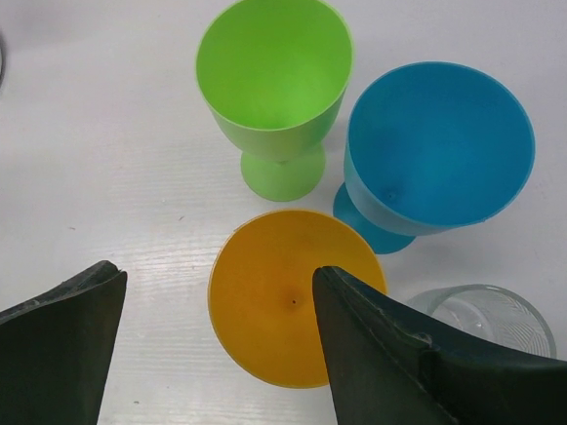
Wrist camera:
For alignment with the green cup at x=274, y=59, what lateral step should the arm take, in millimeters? I'd say 34 mm to the right.
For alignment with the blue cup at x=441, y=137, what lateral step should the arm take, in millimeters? I'd say 134 mm to the right.
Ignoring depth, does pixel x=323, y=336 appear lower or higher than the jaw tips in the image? Pixel x=323, y=336 is lower in the image.
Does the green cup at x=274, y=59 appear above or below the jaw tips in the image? In the image, the green cup at x=274, y=59 is above the jaw tips.
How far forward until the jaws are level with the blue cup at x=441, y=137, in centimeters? The blue cup at x=441, y=137: 12.1 cm.
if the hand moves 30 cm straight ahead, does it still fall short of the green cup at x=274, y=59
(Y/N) N
